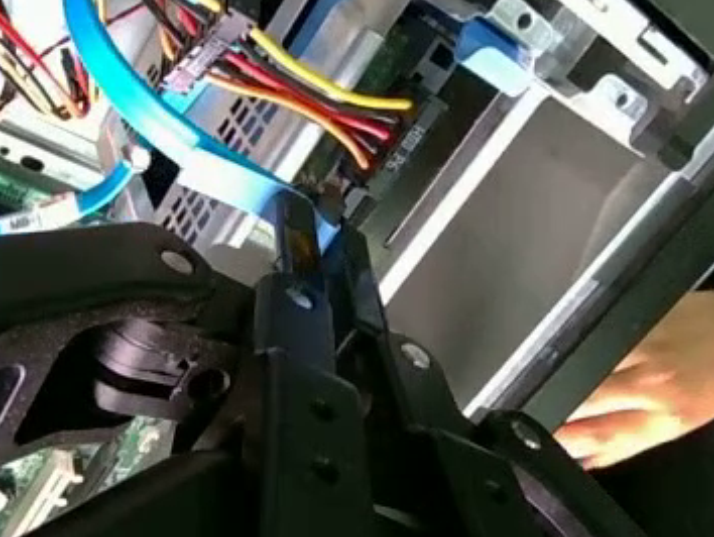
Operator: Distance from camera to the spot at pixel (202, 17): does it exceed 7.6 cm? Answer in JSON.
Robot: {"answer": true}
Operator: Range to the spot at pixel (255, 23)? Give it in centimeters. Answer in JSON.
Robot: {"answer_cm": 14.0}
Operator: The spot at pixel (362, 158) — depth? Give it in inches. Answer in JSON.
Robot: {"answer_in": 6.8}
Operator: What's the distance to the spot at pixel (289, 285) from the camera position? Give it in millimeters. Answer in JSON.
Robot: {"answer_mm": 123}
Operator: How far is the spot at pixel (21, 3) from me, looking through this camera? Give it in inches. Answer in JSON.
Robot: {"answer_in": 10.6}
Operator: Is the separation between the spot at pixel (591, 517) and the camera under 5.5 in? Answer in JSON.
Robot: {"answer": true}
